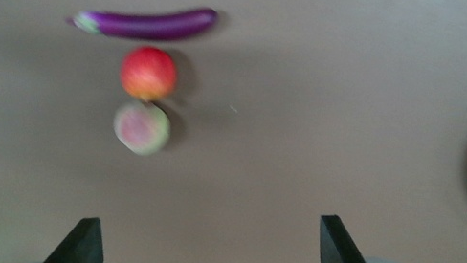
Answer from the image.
The Euclidean distance from the gripper fingertips to the eggplant at pixel 179,25 is 40.5 centimetres.
